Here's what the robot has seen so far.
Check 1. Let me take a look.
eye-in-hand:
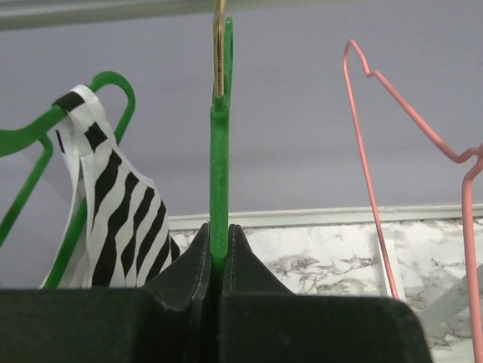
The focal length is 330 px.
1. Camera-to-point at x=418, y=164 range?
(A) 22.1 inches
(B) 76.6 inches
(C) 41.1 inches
(A) 22.1 inches
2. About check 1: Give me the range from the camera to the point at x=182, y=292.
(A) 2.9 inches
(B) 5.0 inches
(A) 2.9 inches
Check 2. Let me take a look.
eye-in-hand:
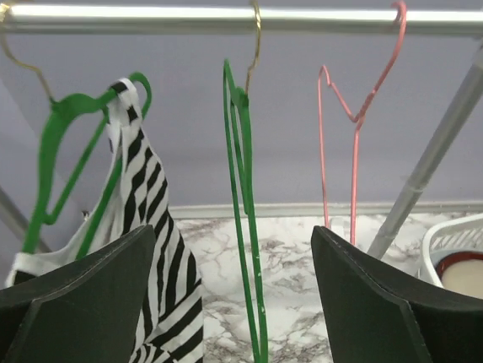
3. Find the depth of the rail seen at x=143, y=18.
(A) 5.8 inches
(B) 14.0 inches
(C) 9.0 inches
(C) 9.0 inches
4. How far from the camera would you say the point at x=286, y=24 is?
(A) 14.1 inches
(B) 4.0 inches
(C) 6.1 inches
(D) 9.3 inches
(D) 9.3 inches
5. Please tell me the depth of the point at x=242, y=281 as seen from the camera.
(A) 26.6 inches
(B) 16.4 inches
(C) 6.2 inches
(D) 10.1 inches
(A) 26.6 inches
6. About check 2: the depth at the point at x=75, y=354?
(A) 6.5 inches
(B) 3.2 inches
(B) 3.2 inches
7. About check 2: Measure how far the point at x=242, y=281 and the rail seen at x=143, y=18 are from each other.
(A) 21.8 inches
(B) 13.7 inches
(A) 21.8 inches
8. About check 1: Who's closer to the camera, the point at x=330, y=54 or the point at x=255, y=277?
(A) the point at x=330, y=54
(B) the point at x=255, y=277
(B) the point at x=255, y=277
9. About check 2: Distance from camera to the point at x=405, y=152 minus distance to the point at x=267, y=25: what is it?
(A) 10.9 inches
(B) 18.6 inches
(B) 18.6 inches
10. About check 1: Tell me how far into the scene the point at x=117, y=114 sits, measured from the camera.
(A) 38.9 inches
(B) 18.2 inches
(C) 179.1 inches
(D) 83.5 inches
(B) 18.2 inches
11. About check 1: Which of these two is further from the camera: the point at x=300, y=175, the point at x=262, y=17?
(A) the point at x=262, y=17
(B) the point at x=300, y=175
(B) the point at x=300, y=175
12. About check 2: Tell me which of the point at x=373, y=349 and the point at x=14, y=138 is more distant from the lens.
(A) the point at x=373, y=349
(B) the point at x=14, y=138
(B) the point at x=14, y=138
